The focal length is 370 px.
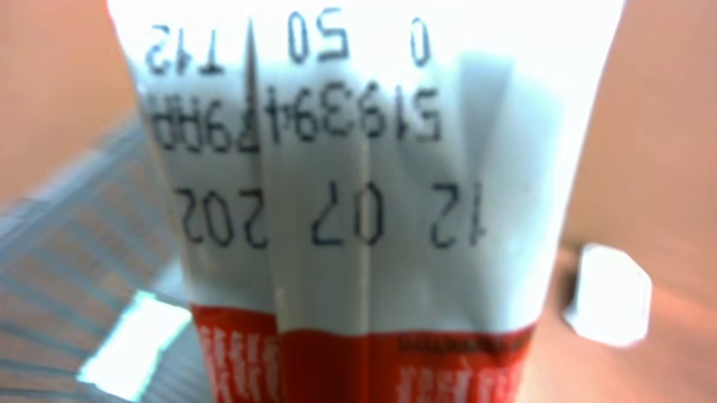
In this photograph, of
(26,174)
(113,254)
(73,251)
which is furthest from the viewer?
(26,174)

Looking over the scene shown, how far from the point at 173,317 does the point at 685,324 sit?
2.885 feet

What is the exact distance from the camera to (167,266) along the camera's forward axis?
0.580m

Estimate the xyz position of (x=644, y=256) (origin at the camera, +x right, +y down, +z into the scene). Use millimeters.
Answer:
(542, 103, 685)

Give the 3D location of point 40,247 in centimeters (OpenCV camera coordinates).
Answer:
(-34.7, 4.9, 39.2)

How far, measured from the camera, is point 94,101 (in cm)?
63.6

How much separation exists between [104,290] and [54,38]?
0.443 meters

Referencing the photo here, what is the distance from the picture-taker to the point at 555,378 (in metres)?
0.580

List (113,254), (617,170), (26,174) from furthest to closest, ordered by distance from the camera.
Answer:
1. (26,174)
2. (617,170)
3. (113,254)

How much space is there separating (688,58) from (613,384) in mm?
493

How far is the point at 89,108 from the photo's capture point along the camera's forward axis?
24.97 inches

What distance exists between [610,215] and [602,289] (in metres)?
0.134

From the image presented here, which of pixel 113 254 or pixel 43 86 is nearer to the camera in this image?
pixel 113 254

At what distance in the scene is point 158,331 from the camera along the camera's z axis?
52.4cm

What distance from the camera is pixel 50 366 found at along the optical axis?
1.454 feet

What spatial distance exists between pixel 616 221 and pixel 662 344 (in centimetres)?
22.7

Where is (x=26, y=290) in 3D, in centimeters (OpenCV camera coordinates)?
(-36.9, 9.7, 39.9)

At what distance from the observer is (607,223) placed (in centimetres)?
65.6

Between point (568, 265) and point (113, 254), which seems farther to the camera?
point (568, 265)

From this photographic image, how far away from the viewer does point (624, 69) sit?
452 mm

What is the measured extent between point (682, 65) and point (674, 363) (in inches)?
19.73

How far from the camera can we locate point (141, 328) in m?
0.523

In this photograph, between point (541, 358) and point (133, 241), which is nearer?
point (133, 241)
